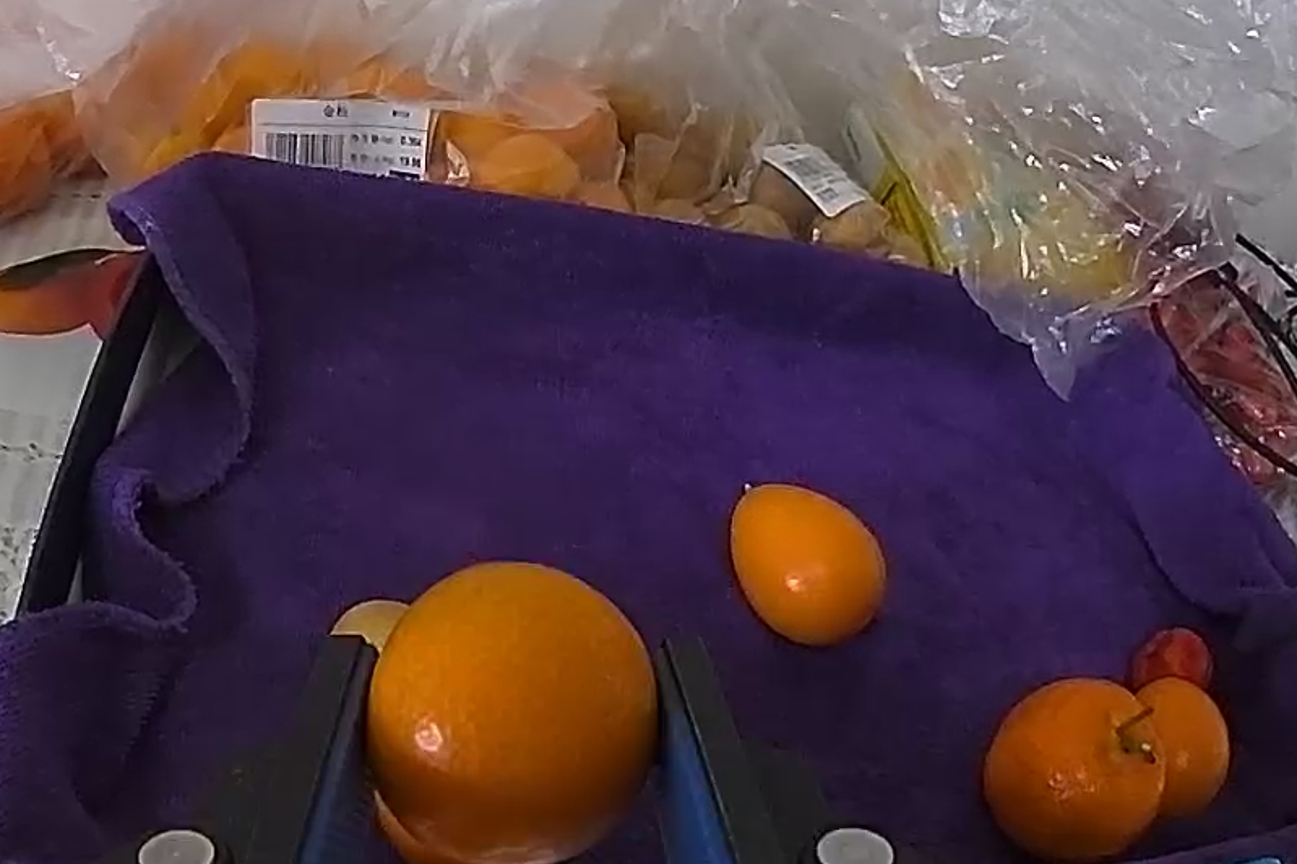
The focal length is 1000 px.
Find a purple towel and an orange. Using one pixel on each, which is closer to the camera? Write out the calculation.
Purple towel: at (424, 379), depth ≈ 26.7 cm
Orange: at (513, 687), depth ≈ 9.8 cm
Compare the depths: 9.8 < 26.7
Closer to the camera: orange
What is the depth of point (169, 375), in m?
0.230
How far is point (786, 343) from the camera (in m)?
0.307
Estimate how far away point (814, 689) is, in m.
0.220
